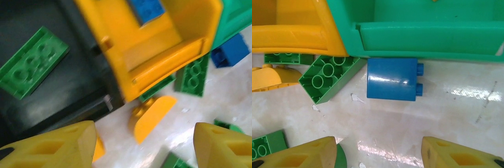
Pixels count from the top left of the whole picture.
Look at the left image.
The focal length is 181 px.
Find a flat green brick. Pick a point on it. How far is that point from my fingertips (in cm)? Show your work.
Where the fingertips would meet: at (145, 130), depth ≈ 9.4 cm
Flat green brick: at (31, 62), depth ≈ 17.3 cm
Ahead = object depth - fingertip depth = 17.3 - 9.4 = 7.9 cm
Right of the fingertips ≈ -11.0 cm
Down from the fingertips ≈ -3.6 cm
Straight-line distance = √(ahead² + right² + down²) = √(7.9² + (-11.0)² + (-3.6)²) = 14.0 cm
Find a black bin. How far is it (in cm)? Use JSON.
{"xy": [28, 4], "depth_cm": 19.4}
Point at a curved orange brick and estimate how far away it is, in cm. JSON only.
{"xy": [151, 118], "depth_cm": 19.3}
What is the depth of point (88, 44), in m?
0.134
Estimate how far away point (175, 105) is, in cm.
23.6
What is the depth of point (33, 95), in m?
0.188
